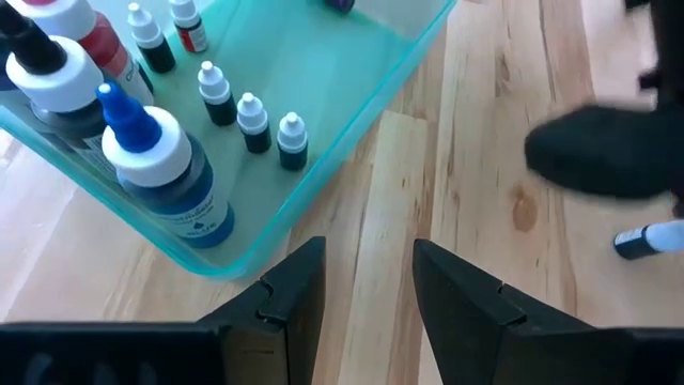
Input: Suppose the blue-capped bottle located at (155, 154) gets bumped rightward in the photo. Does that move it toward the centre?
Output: yes
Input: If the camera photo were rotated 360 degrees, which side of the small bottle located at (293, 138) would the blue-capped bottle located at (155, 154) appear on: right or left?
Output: left
